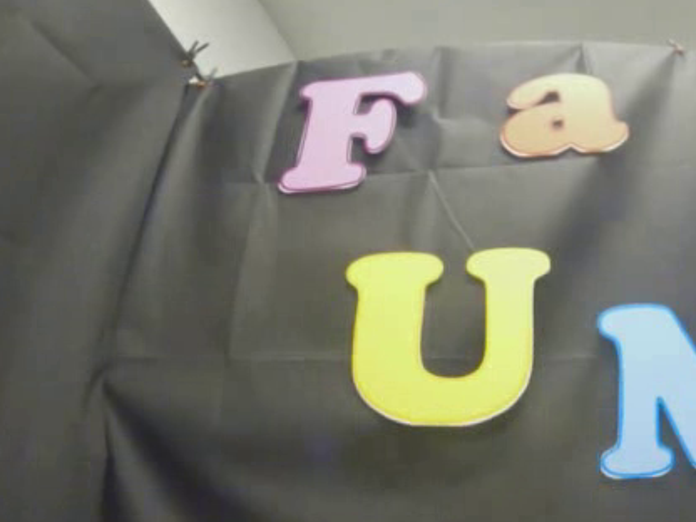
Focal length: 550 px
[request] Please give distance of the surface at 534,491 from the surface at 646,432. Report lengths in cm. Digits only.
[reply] 21.1
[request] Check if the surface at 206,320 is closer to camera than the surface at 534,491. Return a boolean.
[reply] false
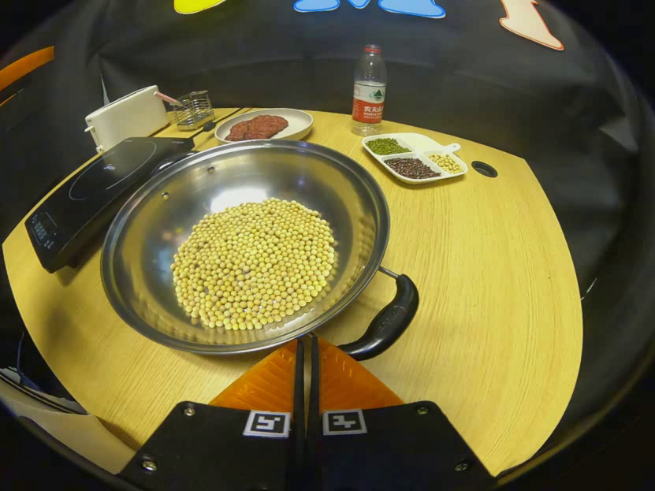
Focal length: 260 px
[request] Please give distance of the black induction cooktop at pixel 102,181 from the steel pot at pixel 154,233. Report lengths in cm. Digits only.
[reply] 22.3
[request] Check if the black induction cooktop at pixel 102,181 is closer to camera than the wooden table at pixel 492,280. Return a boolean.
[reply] false
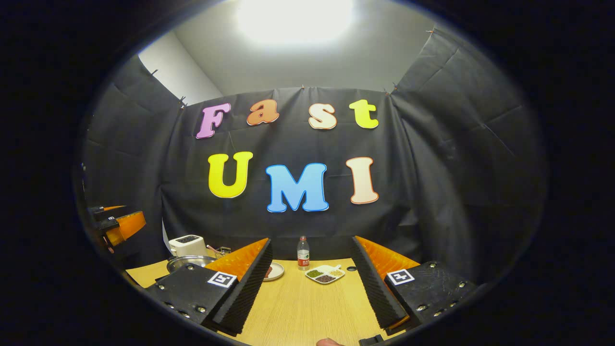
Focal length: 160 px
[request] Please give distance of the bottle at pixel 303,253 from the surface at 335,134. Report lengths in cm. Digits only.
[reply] 78.7
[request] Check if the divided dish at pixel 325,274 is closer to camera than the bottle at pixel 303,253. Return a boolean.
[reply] true
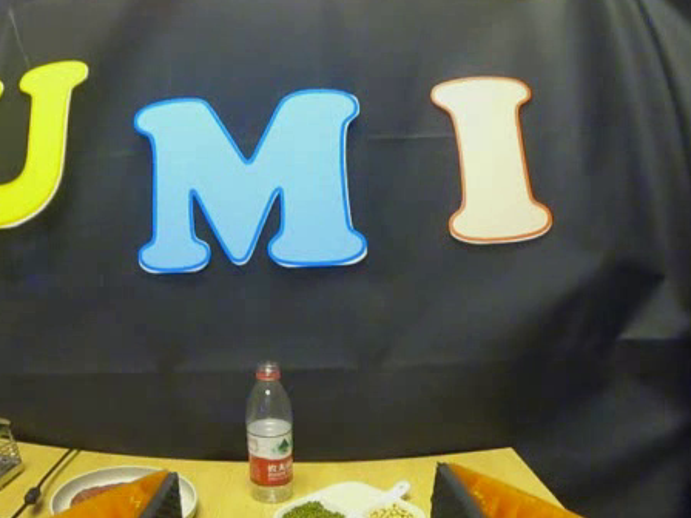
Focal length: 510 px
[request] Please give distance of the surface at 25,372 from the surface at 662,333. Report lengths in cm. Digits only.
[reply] 104.7
